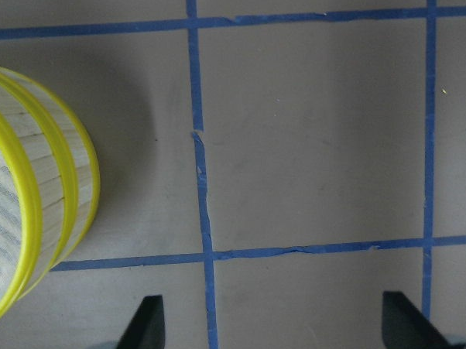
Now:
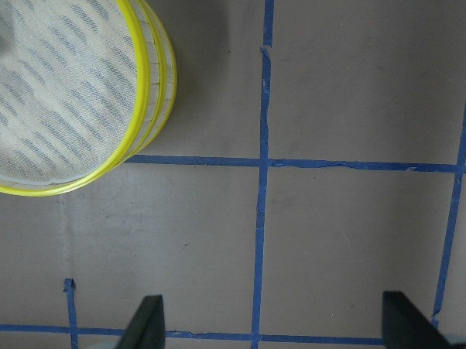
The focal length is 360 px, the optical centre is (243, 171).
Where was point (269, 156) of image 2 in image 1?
[214, 249]
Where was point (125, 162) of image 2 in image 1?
[48, 271]
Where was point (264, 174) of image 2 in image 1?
[210, 269]
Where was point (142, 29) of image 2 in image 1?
[24, 150]
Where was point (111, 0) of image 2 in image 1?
out of view
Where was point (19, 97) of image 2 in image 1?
out of view
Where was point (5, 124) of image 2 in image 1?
out of view
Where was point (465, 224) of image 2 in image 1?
[441, 301]
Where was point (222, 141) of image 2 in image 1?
[158, 238]
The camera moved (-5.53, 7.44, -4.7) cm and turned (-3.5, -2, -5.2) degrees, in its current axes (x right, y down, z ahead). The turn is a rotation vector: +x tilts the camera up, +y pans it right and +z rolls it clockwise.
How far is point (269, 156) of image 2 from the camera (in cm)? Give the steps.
Match in image 1: (214, 249)
Lens distortion: small
With the camera's turn undone = (214, 249) rotated by (3.5, 2, 5.2) degrees = (221, 224)
Shift in y = 224 − 156 = 68 px
Pixels from centre = 224 − 171 = 53 px
Depth = (focal length × move down − pixels from centre × move ahead) ÷ shift = (360 × 7.44 − 53 × (-4.7)) ÷ 68 = (2678.4 − (-249.1)) ÷ 68 = 2927.5 ÷ 68 = 43.1 cm
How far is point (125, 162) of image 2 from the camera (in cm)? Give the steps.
Match in image 1: (48, 271)
Lens distortion: small
With the camera's turn undone = (48, 271) rotated by (3.5, 2, 5.2) degrees = (59, 229)
Shift in y = 229 − 162 = 67 px
Pixels from centre = 229 − 171 = 58 px
Depth = (focal length × move down − pixels from centre × move ahead) ÷ shift = (360 × 7.44 − 58 × (-4.7)) ÷ 67 = (2678.4 − (-272.6)) ÷ 67 = 2951 ÷ 67 = 44.0 cm
